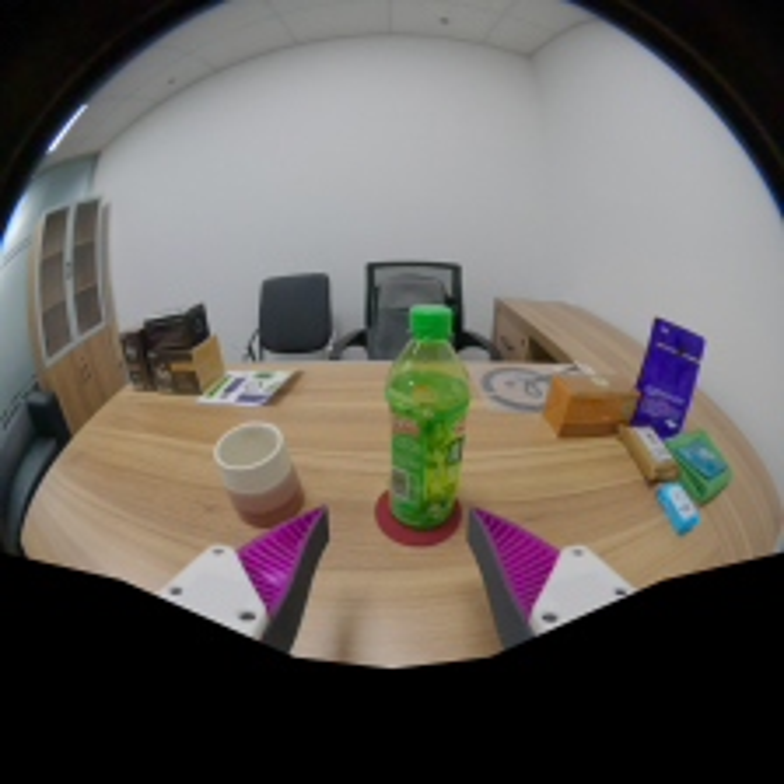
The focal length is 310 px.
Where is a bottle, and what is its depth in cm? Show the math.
Pixel: (425, 425)
Opposite edges: (390, 416), (463, 416)
Size in the image = 463 − 390 = 73 px
Physical size ≈ 5.3 cm
Depth = focal length × physical size / size in the image = 310 × 5.3 / 73 = 22.5 cm
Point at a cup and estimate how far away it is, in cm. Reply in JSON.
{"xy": [253, 467], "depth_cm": 24.1}
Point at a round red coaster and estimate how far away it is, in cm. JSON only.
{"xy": [418, 537], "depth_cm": 26.7}
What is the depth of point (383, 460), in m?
0.372
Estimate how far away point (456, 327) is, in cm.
127.1
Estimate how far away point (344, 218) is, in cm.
137.8
